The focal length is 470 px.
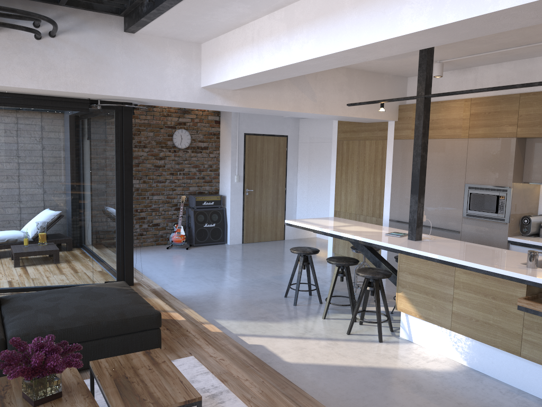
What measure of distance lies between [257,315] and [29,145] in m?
3.01

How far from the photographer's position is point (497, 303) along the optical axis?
3612mm

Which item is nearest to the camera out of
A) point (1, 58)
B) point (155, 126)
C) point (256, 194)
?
point (1, 58)

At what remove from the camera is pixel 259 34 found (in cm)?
398

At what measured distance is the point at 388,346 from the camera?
4.34m

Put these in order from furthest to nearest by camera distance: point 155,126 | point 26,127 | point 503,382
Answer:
point 155,126 > point 26,127 > point 503,382

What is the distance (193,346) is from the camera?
3717 millimetres

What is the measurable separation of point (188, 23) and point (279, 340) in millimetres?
3004

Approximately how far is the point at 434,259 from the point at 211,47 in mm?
2982

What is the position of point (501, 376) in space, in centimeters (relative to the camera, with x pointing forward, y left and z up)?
(370, -182, -131)

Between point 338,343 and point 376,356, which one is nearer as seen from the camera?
point 376,356

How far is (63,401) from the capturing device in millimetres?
2187

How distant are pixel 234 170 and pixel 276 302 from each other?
12.8 ft

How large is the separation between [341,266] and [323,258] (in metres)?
2.95

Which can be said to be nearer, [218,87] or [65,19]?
[65,19]

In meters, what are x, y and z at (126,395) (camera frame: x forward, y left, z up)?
(2.26, 0.70, -0.89)

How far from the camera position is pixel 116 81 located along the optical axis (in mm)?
4533

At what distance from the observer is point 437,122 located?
6090mm

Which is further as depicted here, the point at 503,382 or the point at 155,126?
the point at 155,126

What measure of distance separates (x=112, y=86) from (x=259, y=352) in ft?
9.37

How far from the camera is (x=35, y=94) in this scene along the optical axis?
15.0 ft

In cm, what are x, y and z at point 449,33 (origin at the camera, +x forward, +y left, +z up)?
(261, -99, 99)

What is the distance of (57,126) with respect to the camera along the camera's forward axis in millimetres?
4982
